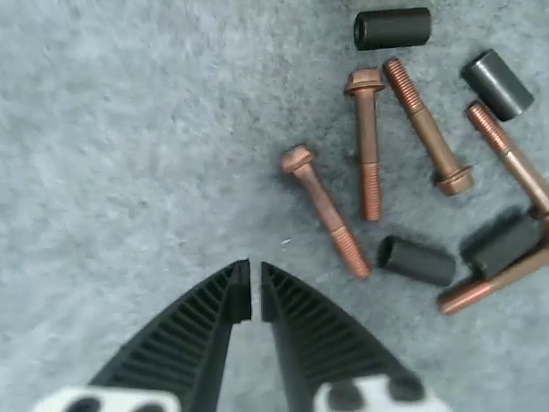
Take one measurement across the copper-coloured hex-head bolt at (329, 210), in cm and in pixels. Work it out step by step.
Actual size ~ 7.4 cm
Edge pixels: (289, 150), (370, 269)
Apparent size = sqrt((370 - 289)**2 + (269 - 150)**2) = 144 px
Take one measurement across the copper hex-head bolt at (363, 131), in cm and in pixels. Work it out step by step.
Actual size ~ 6.8 cm
Edge pixels: (362, 207), (364, 69)
Apparent size = sqrt((364 - 362)**2 + (207 - 69)**2) = 138 px
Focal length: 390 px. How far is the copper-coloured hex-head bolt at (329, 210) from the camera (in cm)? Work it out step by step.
Depth = focal length * actual size / apparent size = 390 * 7.4 / 144 = 20.0 cm
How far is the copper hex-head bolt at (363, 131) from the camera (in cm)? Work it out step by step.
Depth = focal length * actual size / apparent size = 390 * 6.8 / 138 = 19.2 cm
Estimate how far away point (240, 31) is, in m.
0.201
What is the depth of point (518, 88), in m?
0.193
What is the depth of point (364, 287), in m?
0.204
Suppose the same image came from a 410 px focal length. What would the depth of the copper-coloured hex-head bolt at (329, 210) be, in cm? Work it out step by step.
Depth = focal length * actual size / apparent size = 410 * 7.4 / 144 = 21.1 cm
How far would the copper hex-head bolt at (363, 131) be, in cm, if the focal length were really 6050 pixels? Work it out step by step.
Depth = focal length * actual size / apparent size = 6050 * 6.8 / 138 = 298.1 cm
